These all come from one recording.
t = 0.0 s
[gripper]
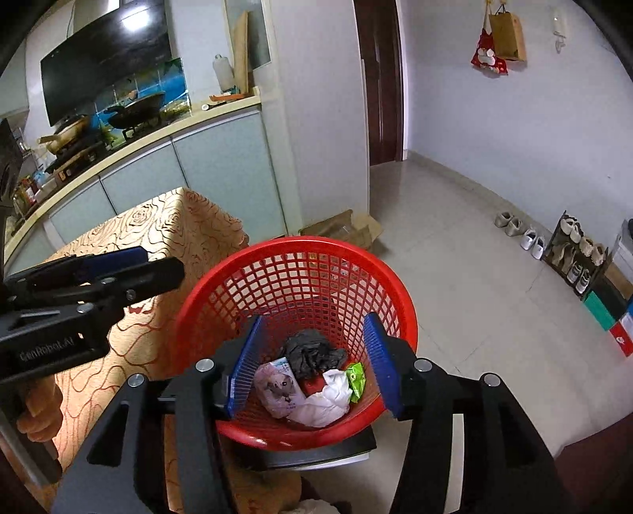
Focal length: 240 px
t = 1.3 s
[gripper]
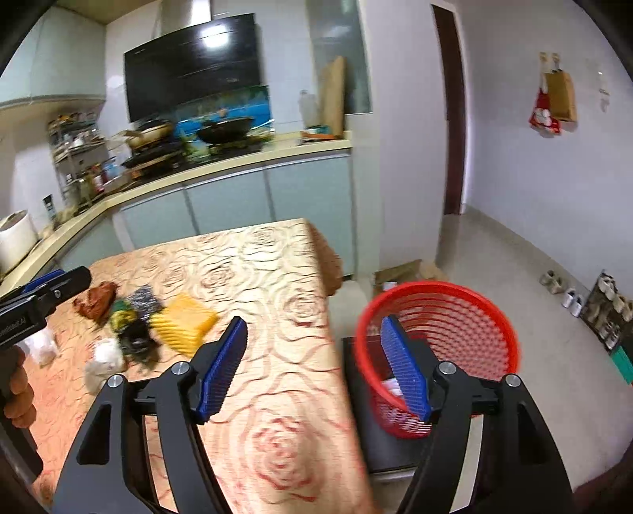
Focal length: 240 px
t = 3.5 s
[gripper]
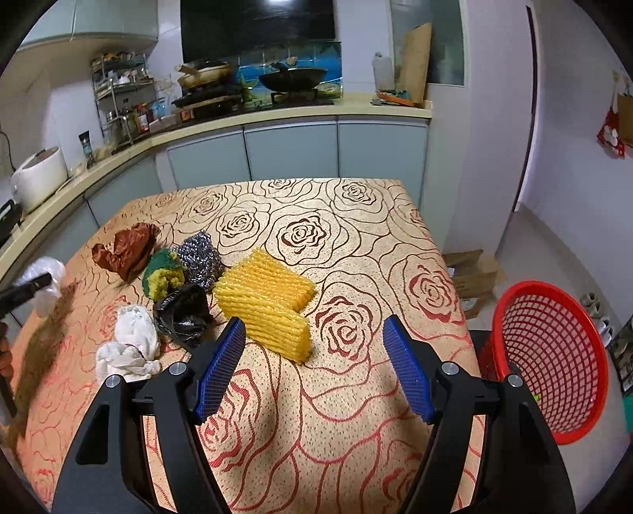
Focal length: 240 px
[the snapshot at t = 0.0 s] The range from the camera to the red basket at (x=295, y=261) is 273 mm.
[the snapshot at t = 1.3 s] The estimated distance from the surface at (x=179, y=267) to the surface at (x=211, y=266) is 79 mm.
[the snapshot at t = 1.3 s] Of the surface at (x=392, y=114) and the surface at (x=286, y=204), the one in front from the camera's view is the surface at (x=392, y=114).
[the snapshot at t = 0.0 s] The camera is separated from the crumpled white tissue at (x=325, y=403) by 266 mm.
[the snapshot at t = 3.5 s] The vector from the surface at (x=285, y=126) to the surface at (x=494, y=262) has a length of 1031 mm.
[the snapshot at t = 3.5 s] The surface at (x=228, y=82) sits 902 mm from the camera.
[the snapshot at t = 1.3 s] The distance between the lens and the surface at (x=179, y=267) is 423 mm.
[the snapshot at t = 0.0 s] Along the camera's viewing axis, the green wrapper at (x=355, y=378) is 275 mm out.
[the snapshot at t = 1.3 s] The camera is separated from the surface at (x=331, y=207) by 1128 mm.
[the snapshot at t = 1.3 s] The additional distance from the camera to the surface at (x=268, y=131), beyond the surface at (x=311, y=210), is 241 mm.
